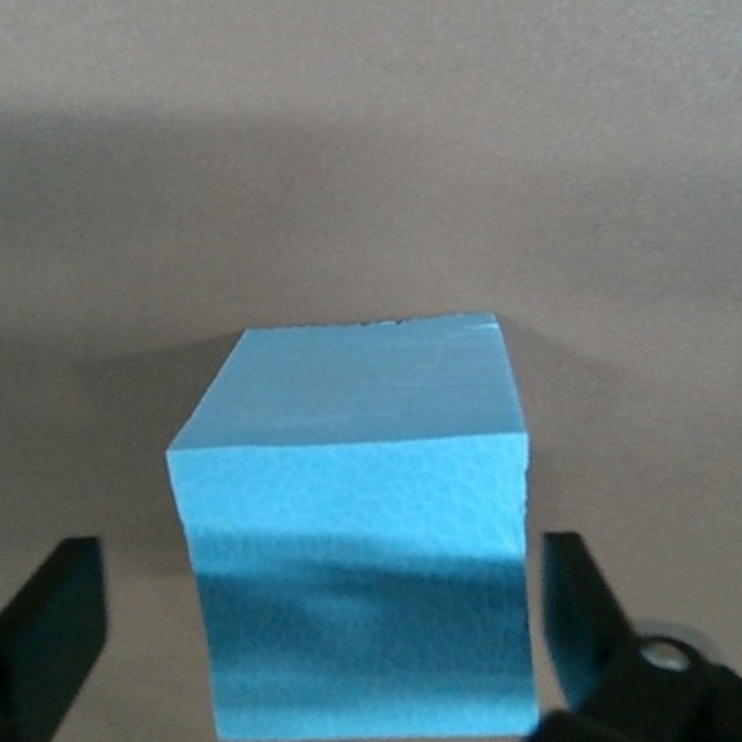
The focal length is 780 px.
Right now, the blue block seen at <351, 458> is 5 cm from the gripper tips.
